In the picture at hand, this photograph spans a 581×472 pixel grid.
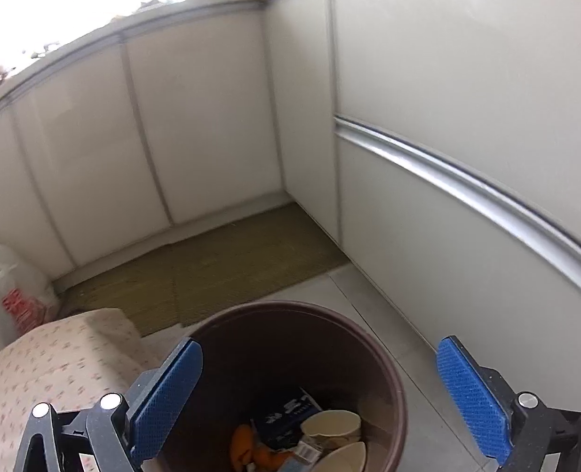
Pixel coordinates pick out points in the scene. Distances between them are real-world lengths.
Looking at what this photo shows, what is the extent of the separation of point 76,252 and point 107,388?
0.715 metres

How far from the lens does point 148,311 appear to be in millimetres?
727

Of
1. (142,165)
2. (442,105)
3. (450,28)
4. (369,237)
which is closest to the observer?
(450,28)

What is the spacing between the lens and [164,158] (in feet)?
2.579

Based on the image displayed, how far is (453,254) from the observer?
34.8 cm

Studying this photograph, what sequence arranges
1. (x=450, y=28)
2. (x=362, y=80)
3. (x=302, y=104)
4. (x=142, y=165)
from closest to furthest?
1. (x=450, y=28)
2. (x=362, y=80)
3. (x=302, y=104)
4. (x=142, y=165)

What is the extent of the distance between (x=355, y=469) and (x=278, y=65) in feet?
2.935

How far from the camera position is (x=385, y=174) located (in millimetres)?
449

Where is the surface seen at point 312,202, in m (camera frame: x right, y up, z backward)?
(0.060, 0.094, -0.815)

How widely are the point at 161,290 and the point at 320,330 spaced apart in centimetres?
65.4

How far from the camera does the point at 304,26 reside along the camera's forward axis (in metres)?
0.508

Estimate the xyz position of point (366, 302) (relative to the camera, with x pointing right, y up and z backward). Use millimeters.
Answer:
(178, -156, -657)

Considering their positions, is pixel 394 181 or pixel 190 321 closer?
pixel 394 181

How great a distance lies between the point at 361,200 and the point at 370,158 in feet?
0.335

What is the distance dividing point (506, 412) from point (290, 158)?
85.5 cm

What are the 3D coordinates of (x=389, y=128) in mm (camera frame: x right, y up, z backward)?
(144, 164, -396)

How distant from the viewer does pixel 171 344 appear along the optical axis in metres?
0.629

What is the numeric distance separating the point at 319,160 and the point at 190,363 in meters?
0.634

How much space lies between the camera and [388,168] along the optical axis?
0.432 metres

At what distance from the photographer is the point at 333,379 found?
1.079 ft

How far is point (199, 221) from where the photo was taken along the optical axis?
95.6 centimetres

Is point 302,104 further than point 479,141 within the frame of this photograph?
Yes

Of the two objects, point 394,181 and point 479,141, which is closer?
point 479,141
